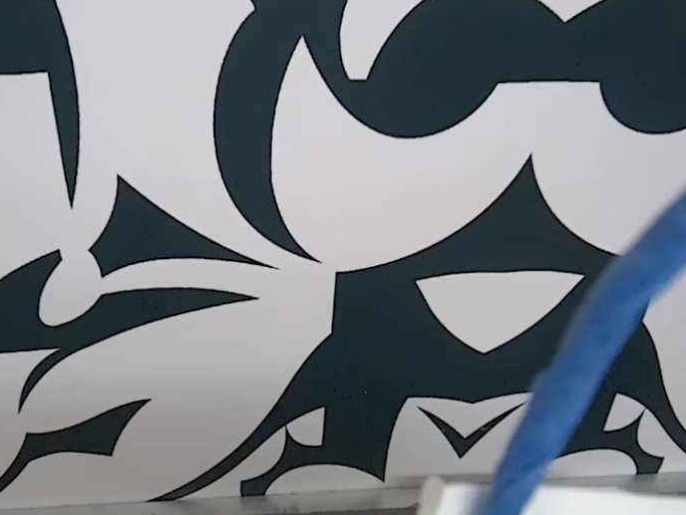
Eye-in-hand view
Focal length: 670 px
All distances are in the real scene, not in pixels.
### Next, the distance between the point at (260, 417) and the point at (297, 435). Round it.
About 4 cm

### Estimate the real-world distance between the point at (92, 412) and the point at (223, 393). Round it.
About 10 cm

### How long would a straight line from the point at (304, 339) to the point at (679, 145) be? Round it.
About 27 cm

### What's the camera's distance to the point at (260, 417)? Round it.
About 51 cm

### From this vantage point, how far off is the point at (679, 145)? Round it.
About 47 cm

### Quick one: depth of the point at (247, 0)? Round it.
About 37 cm

